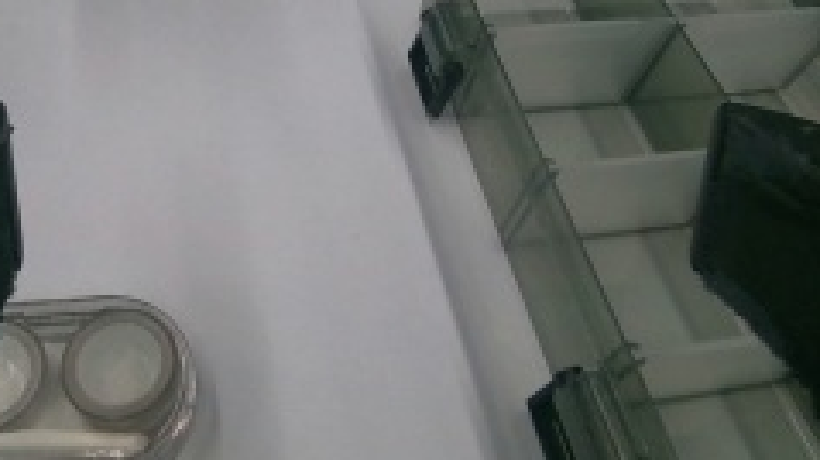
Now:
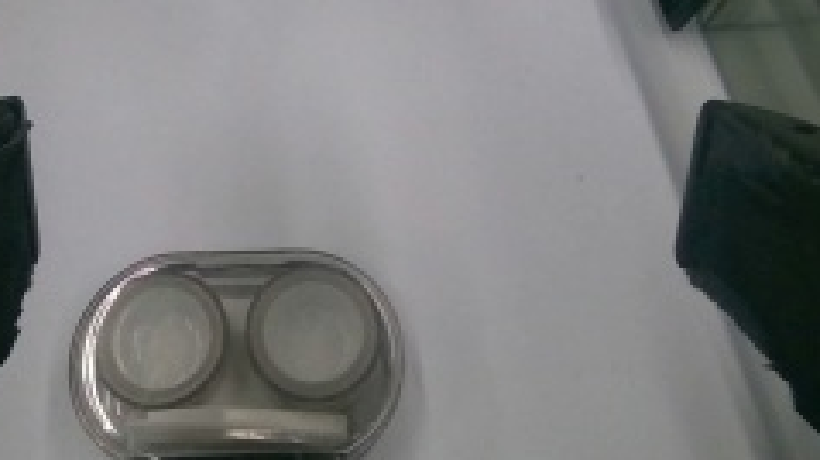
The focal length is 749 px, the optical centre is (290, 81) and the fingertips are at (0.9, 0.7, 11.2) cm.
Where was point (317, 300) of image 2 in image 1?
[124, 338]
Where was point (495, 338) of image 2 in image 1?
[280, 369]
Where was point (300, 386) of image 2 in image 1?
[104, 409]
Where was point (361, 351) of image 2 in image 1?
[158, 378]
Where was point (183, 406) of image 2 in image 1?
[2, 432]
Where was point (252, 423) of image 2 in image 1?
[61, 443]
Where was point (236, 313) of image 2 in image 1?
[54, 352]
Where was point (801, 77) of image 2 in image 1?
[508, 151]
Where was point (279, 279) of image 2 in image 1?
[92, 322]
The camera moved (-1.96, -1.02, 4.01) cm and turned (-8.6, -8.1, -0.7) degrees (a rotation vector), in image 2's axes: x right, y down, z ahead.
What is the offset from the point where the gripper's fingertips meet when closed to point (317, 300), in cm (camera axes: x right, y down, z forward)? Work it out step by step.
Same point in image 1: (124, 338)
Lens distortion: small
Corrected for the turn = (124, 338) rotated by (8.6, 8.1, 0.7) degrees = (234, 212)
Parallax in y = 212 - 300 = -88 px
Pixels from centre = 212 - 81 = 131 px
Depth = (focal length × move down - pixels from centre × move ahead) / parallax = (749 × (-1.02) - 131 × 4.01) / (-88) = (-763.98 - 525.31) / (-88) = -1289.29 / (-88) = 14.7 cm
Right of the camera = (x - centre x) × depth / focal length = (317 - 290) × 14.7 / 749 = 0.5 cm
Down from the camera = (y - centre y) × depth / focal length = (300 - 81) × 14.7 / 749 = 4.3 cm
Offset = (right, down, depth) - fingertips = (0.5, 4.3, 14.7) - (0.9, 0.7, 11.2) = (-0.4, 3.6, 3.5) cm
Would closing now pinch that exact spot? no
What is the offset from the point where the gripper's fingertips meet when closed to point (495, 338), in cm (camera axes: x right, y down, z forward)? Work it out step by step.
Same point in image 1: (280, 369)
Lens distortion: small
Corrected for the turn = (280, 369) rotated by (8.6, 8.1, 0.7) degrees = (382, 248)
Parallax in x = 382 - 495 = -113 px
Pixels from centre = 382 - 290 = 92 px
Depth = (focal length × move right - pixels from centre × move ahead) / parallax = (749 × (-1.96) - 92 × 4.01) / (-113) = (-1468.04 - 368.92) / (-113) = -1836.96 / (-113) = 16.3 cm
Right of the camera = (x - centre x) × depth / focal length = (495 - 290) × 16.3 / 749 = 4.5 cm
Down from the camera = (y - centre y) × depth / focal length = (338 - 81) × 16.3 / 749 = 5.6 cm
Offset = (right, down, depth) - fingertips = (4.5, 5.6, 16.3) - (0.9, 0.7, 11.2) = (3.6, 4.9, 5.1) cm
Would closing now pinch that exact spot? no
